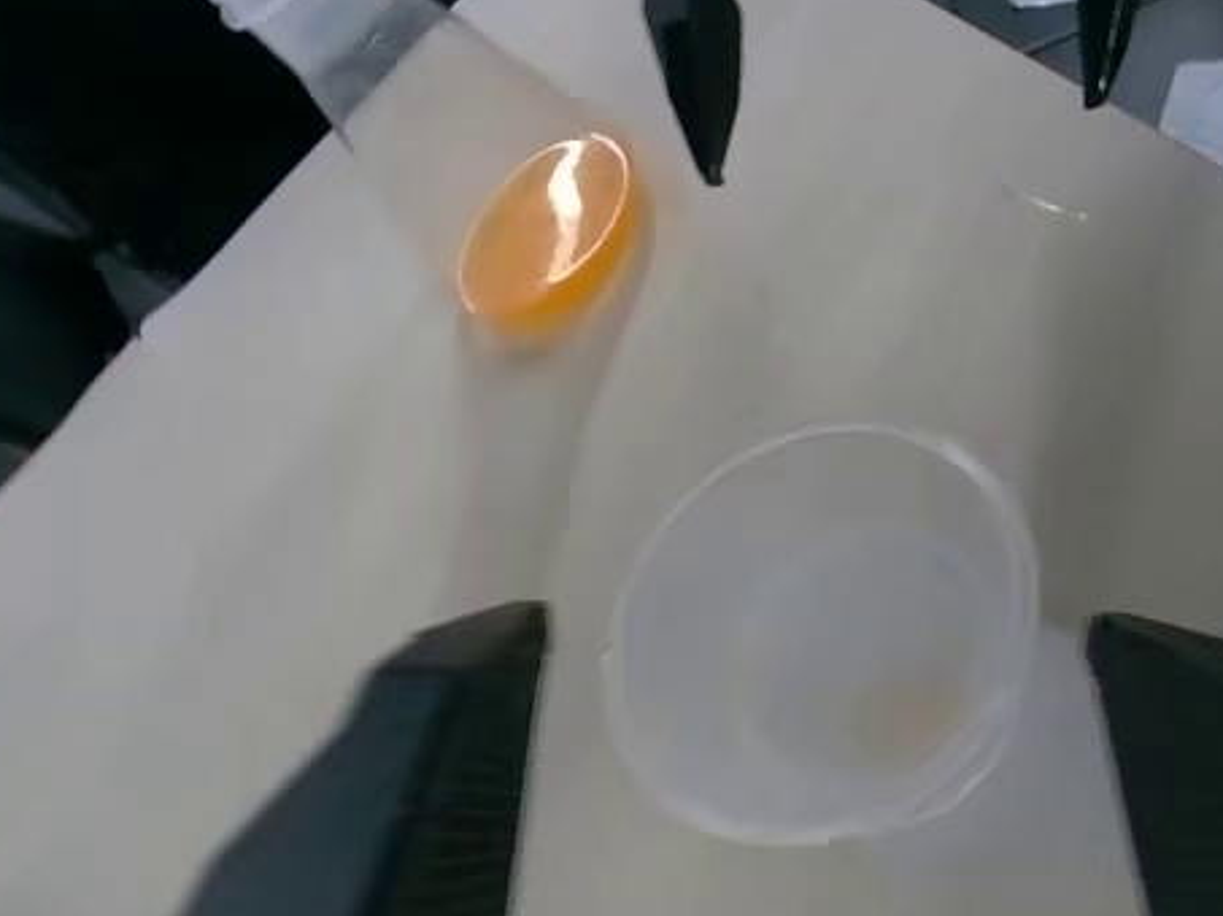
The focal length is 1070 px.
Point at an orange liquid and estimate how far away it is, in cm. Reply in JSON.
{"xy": [544, 231], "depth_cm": 45.9}
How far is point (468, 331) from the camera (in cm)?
51.2
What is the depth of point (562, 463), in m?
0.43
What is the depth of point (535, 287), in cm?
45.7
